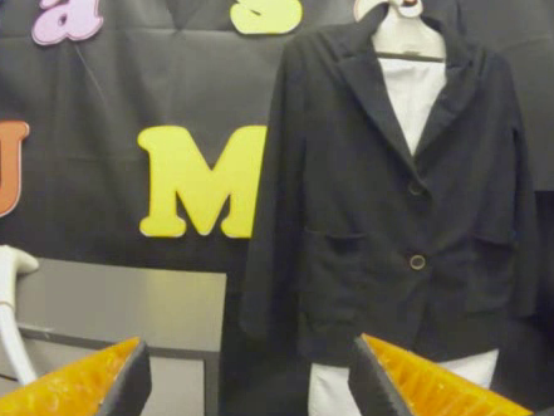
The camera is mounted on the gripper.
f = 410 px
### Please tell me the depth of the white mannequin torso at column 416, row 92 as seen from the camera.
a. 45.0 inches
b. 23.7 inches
b. 23.7 inches

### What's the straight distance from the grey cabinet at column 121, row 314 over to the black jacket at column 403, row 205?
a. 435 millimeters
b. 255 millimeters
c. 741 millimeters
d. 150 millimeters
a. 435 millimeters

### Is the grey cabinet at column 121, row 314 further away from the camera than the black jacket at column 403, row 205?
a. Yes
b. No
b. No

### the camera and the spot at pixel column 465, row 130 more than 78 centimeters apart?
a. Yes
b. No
b. No

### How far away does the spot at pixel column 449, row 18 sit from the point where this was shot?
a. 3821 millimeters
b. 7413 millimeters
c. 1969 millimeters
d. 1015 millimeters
d. 1015 millimeters

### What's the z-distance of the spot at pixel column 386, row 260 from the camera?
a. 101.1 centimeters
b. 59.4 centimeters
b. 59.4 centimeters

